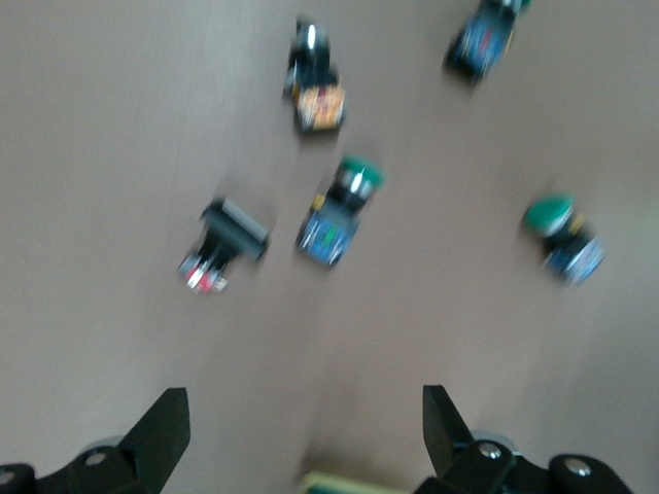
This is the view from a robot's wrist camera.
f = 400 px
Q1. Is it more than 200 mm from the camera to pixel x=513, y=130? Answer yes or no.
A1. Yes.

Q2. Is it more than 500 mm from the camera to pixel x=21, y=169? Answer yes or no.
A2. No.

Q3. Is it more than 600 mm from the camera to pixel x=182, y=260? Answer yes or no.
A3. No.

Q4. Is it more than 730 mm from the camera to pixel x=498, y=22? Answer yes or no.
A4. No.

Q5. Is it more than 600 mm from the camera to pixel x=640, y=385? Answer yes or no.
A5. No.

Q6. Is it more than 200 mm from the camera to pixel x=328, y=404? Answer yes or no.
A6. Yes.

